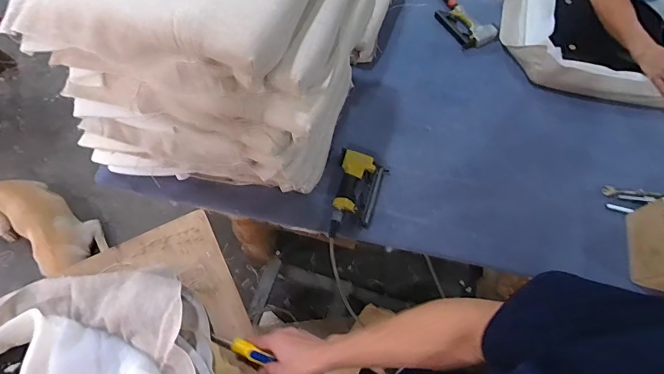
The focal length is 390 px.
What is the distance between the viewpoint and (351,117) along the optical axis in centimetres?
119.0

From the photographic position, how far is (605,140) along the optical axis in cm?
117.1

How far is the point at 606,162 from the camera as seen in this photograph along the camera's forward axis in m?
1.128

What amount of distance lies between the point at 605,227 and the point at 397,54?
81.3cm

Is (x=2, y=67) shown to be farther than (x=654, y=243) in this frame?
Yes

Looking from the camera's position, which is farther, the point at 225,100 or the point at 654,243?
the point at 654,243

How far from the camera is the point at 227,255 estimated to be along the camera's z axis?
179.1cm

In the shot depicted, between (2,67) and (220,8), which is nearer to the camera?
(220,8)

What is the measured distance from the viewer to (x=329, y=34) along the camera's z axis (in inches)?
27.19

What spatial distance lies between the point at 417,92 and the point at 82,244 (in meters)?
1.501

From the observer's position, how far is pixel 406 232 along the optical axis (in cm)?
106.4

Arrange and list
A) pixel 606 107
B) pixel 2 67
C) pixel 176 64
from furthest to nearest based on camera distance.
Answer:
pixel 2 67 > pixel 606 107 > pixel 176 64

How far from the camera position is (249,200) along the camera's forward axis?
108.2 centimetres

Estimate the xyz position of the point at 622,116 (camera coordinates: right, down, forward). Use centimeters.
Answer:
(87.6, -21.2, 116.8)

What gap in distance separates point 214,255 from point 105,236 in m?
1.301

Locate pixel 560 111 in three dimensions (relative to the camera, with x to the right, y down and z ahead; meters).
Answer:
(0.697, -0.229, 1.183)

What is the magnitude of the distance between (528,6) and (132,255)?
57.14 inches

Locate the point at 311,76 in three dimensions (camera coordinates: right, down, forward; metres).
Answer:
(-0.036, -0.192, 0.679)

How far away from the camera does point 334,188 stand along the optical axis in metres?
1.082

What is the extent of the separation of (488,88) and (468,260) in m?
0.558

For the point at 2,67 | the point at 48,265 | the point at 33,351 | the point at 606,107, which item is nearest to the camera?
the point at 33,351

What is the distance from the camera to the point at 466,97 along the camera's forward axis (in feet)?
4.112

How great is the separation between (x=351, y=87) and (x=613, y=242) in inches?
33.86
